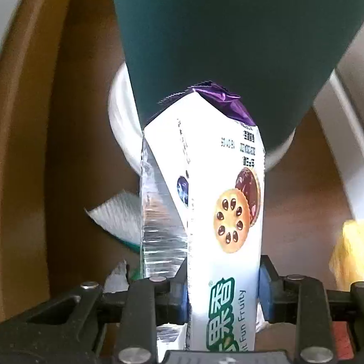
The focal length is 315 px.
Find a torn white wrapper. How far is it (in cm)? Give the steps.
Pixel: (117, 220)
Opposite edges: (110, 234), (136, 194)
Size in pixels = √((136 - 110)² + (234 - 194)²) = 48 px
True size ≈ 8.3 cm
Distance = focal length × true size / size in pixels = 315 × 8.3 / 48 = 54.5 cm
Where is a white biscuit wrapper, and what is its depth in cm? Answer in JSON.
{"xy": [217, 204], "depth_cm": 11.5}
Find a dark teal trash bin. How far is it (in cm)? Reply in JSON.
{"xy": [242, 9], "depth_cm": 17.7}
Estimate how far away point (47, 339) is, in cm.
6.0
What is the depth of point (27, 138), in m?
0.329
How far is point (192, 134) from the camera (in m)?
0.116
